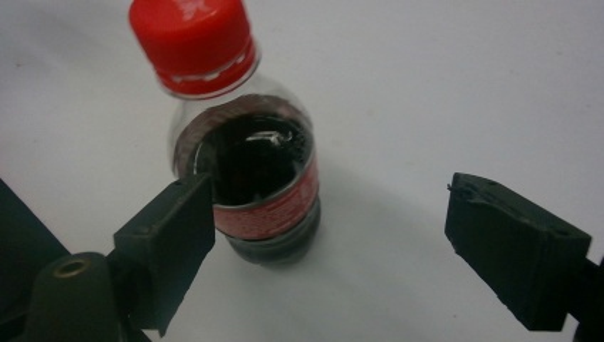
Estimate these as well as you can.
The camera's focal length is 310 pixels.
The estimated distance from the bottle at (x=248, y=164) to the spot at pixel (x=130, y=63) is eleven inches.
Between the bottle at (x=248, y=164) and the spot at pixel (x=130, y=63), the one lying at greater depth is the spot at pixel (x=130, y=63).
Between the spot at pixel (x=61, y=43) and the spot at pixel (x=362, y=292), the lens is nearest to the spot at pixel (x=362, y=292).
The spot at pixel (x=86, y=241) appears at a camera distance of nine inches.
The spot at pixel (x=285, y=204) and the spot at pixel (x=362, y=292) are three inches apart.
